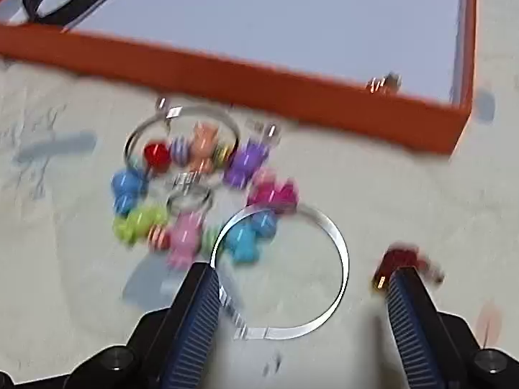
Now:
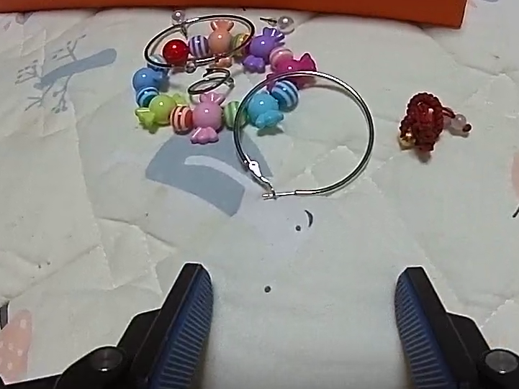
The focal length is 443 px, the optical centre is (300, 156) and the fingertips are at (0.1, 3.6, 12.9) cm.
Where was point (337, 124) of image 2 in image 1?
[314, 260]
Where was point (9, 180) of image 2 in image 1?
out of view
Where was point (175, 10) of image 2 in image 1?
[160, 95]
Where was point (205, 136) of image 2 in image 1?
[182, 263]
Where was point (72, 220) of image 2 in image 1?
[51, 326]
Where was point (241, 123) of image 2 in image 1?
[218, 252]
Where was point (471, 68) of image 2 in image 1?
[455, 204]
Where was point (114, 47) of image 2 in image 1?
[95, 131]
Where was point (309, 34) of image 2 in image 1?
[295, 152]
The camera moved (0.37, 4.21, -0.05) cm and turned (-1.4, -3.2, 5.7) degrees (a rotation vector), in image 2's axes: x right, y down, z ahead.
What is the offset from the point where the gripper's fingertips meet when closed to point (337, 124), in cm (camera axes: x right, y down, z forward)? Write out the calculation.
In image 1: (314, 260)
Lens distortion: small
Without the rotation = (314, 260) rotated by (1.4, 3.2, -5.7) degrees = (348, 246)
Disparity in y = 246 - 124 = 122 px
Pixels from centre = 246 - 156 = 90 px
Depth = (focal length × move down - pixels from centre × move ahead) / disparity = (443 × 4.21 - 90 × (-0.05)) / 122 = (1865.03 - (-4.5)) / 122 = 1869.53 / 122 = 15.3 cm
Right of the camera = (x - centre x) × depth / focal length = (337 - 300) × 15.3 / 443 = 1.3 cm
Down from the camera = (y - centre y) × depth / focal length = (124 - 156) × 15.3 / 443 = -1.1 cm
From the fingertips = (right, down, depth) - fingertips = (1.3, -1.1, 15.3) - (0.1, 3.6, 12.9) = (1.2, -4.7, 2.4) cm
Would the fingertips close on that exact spot? no
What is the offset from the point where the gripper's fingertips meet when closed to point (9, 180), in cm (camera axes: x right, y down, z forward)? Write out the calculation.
In image 1: out of view, so can't triangulate
Depth ≈ 14.6 cm
Right of the camera ≈ -11.4 cm
Down from the camera ≈ 1.0 cm
From the fingertips = (right, down, depth) - fingertips = (-11.4, 1.0, 14.6) - (0.1, 3.6, 12.9) = (-11.5, -2.6, 1.7) cm
Would the fingertips close on that exact spot? no
